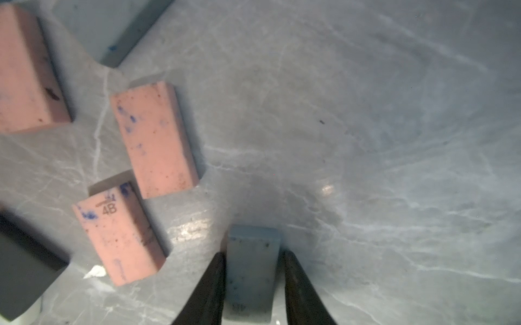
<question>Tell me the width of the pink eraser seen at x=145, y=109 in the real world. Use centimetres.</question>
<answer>2.6 cm</answer>
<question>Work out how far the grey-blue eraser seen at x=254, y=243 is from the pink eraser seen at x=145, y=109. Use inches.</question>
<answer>2.9 in</answer>
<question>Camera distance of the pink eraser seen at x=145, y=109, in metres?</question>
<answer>0.075 m</answer>
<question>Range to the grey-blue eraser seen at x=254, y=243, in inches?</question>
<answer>3.4 in</answer>
